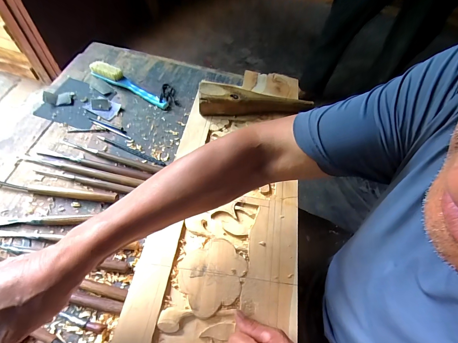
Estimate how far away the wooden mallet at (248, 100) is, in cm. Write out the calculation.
Edges: (199, 103), (313, 103)
Real size parallel to the image plane ≈ 26.6 cm
Size in the image = 313 - 199 = 114 px
Focal length ≈ 250 px
Distance = focal length × real size / size in the image = 250 × 26.6 / 114 = 58.3 cm
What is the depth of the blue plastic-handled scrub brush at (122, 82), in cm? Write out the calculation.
Edges: (89, 64), (168, 102)
Real size parallel to the image plane ≈ 22.0 cm
Size in the image = √((168 - 89)² + (102 - 64)²) = 88 px
Distance = focal length × real size / size in the image = 250 × 22.0 / 88 = 62.5 cm
